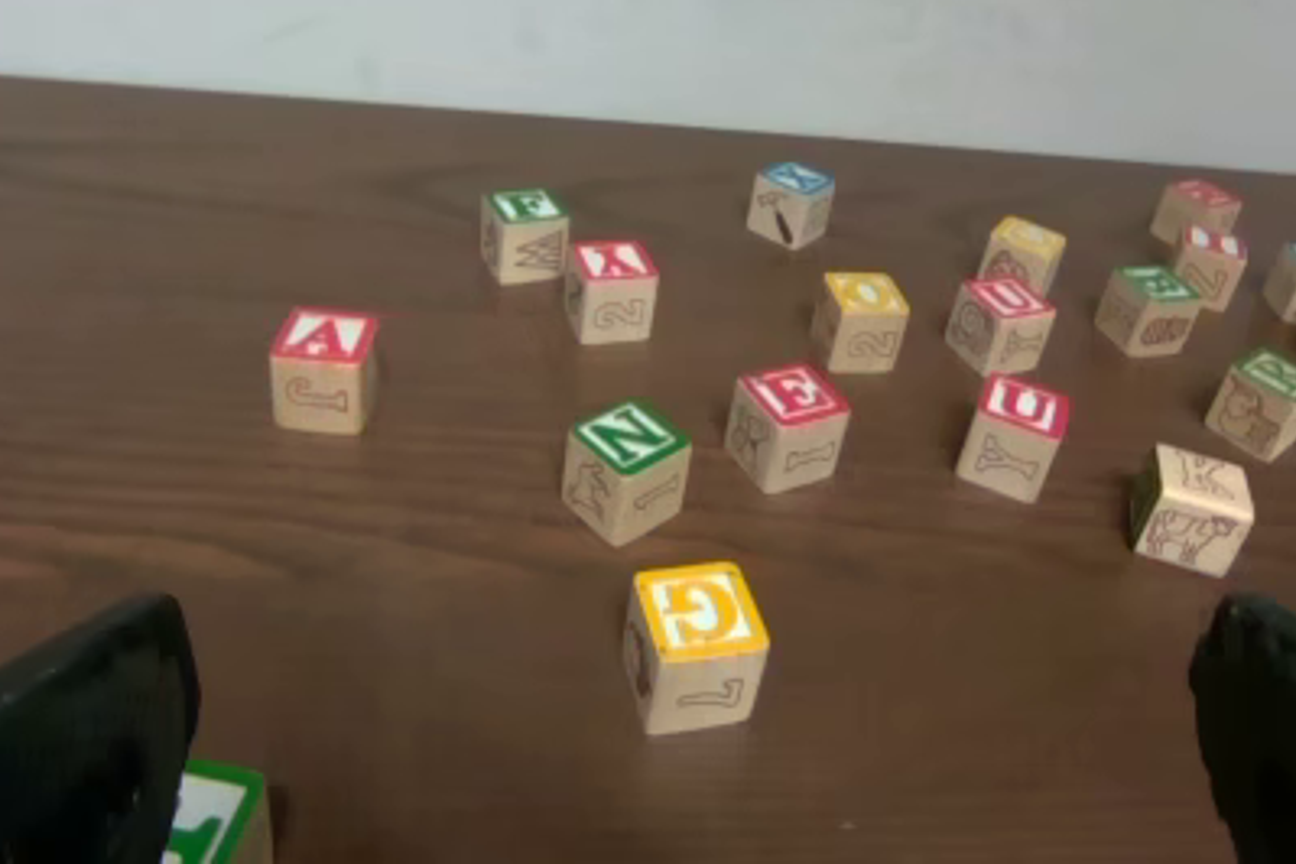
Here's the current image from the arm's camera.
The red-lettered cube seen at 323,358 is roughly 3 cm across.
The physical width of the green-faced cube seen at 625,453 comes out to 4 cm.
The distance from the yellow-faced cube seen at 696,641 to the red-lettered cube seen at 323,358 is 16 cm.
By my estimate, the green-faced cube seen at 625,453 is 33 cm from the camera.
